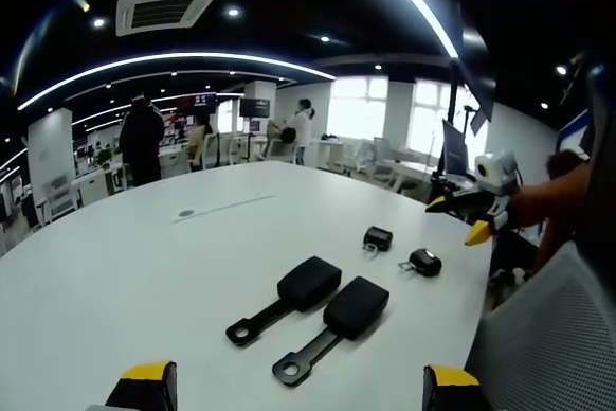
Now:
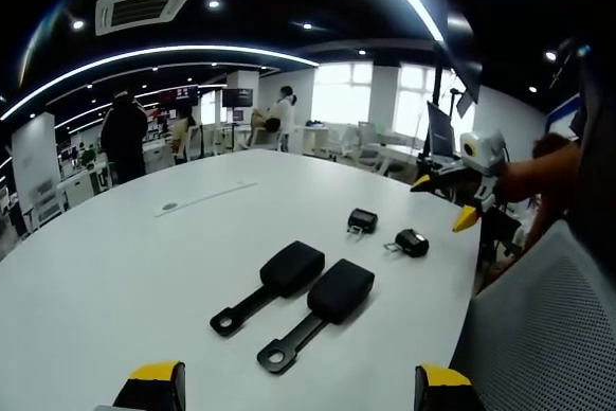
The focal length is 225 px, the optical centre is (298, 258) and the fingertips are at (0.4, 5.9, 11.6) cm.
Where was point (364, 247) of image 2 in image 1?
[379, 265]
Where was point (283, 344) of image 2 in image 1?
[298, 357]
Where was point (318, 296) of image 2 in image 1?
[334, 312]
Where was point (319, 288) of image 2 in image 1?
[335, 304]
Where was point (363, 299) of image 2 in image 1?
[377, 316]
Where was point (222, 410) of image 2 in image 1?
out of view
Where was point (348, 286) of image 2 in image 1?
[364, 303]
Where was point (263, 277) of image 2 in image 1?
[280, 290]
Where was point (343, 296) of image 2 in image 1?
[358, 313]
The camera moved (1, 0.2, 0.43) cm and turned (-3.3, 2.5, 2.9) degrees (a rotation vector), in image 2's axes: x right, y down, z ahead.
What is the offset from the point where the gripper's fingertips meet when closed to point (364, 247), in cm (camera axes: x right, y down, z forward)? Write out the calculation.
Same point in image 1: (379, 265)
Lens distortion: small
Corrected for the turn = (379, 265) rotated by (3.3, -2.5, -2.9) degrees = (368, 248)
Disparity in x = 368 - 364 = 4 px, too small to triangulate
Estimated depth: about 35.1 cm
Right of the camera: about 10.7 cm
Down from the camera: about -1.9 cm
From the fingertips = (right, down, depth) - fingertips = (10.7, -1.9, 35.1) - (0.4, 5.9, 11.6) = (10.3, -7.8, 23.5) cm
Is that point where the fingertips would close? no
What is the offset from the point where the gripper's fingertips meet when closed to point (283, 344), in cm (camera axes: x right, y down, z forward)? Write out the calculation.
Same point in image 1: (298, 357)
Lens distortion: too large to triangulate
Estimated depth: about 20.2 cm
Right of the camera: about -1.4 cm
Down from the camera: about 8.1 cm
From the fingertips = (right, down, depth) - fingertips = (-1.4, 8.1, 20.2) - (0.4, 5.9, 11.6) = (-1.8, 2.2, 8.6) cm
Is that point where the fingertips would close? no
